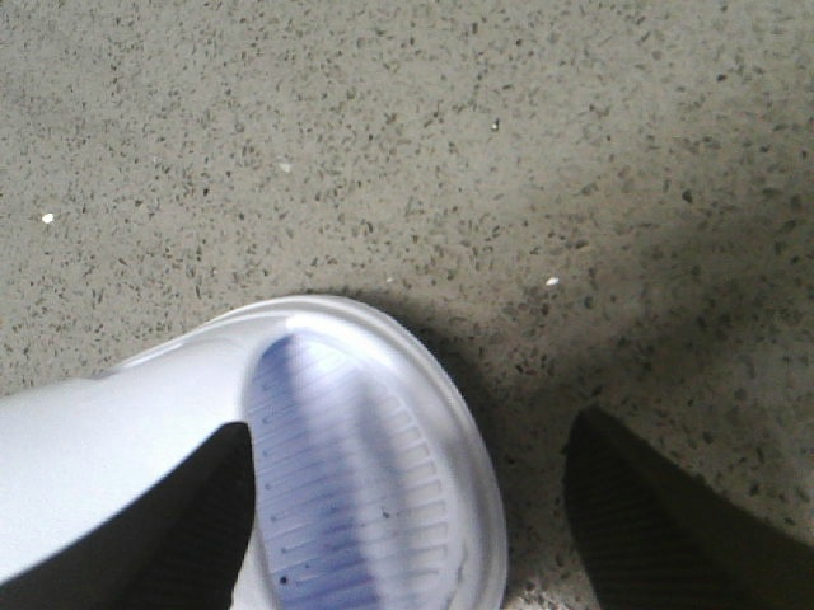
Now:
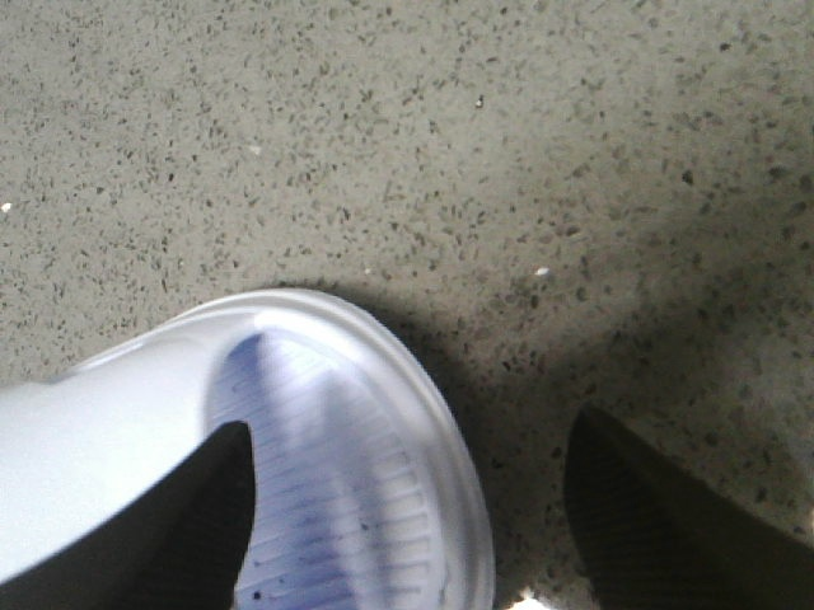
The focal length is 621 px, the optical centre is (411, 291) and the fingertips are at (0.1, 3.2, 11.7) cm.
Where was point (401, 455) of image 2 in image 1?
[422, 447]
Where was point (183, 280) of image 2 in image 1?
[216, 287]
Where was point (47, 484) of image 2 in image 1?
[99, 469]
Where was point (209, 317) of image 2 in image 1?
[244, 319]
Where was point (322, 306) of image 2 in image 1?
[348, 311]
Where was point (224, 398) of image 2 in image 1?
[257, 395]
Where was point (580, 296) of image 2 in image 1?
[588, 304]
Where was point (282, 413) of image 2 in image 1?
[311, 409]
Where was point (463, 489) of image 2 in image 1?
[479, 480]
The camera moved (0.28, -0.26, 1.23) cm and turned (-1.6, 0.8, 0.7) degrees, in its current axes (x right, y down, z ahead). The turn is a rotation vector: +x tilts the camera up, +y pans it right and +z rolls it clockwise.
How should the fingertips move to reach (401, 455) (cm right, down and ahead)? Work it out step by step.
In image 1: (422, 447)
Lens distortion: small
Without the rotation = (422, 447) rotated by (1.6, -0.8, -0.7) degrees = (415, 429)
Shift in y = 429 - 455 = -26 px
Pixels from centre = 429 - 291 = 138 px
Depth = (focal length * move down - pixels from centre * move ahead) / shift = (621 * (-0.26) - 138 * 1.23) / (-26) = (-161.46 - 169.74) / (-26) = -331.2 / (-26) = 12.7 cm
Right of the camera = (x - centre x) * depth / focal length = (401 - 411) * 12.7 / 621 = -0.2 cm
Down from the camera = (y - centre y) * depth / focal length = (455 - 291) * 12.7 / 621 = 3.4 cm
Offset = (right, down, depth) - fingertips = (-0.2, 3.4, 12.7) - (0.1, 3.2, 11.7) = (-0.3, 0.2, 1.0) cm
Is that point where the fingertips would close? maybe
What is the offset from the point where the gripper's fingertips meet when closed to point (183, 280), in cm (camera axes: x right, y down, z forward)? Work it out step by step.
In image 1: (216, 287)
Lens distortion: small
Without the rotation = (216, 287) rotated by (1.6, -0.8, -0.7) degrees = (206, 272)
Shift in x = 206 - 183 = 23 px
Pixels from centre = 206 - 411 = -205 px
Depth = (focal length * move right - pixels from centre * move ahead) / shift = (621 * 0.28 - (-205) * 1.23) / 23 = (173.88 - (-252.15)) / 23 = 426.03 / 23 = 18.5 cm
Right of the camera = (x - centre x) * depth / focal length = (183 - 411) * 18.5 / 621 = -6.8 cm
Down from the camera = (y - centre y) * depth / focal length = (280 - 291) * 18.5 / 621 = -0.3 cm
Offset = (right, down, depth) - fingertips = (-6.8, -0.3, 18.5) - (0.1, 3.2, 11.7) = (-6.9, -3.5, 6.8) cm
Is that point where the fingertips would close? no
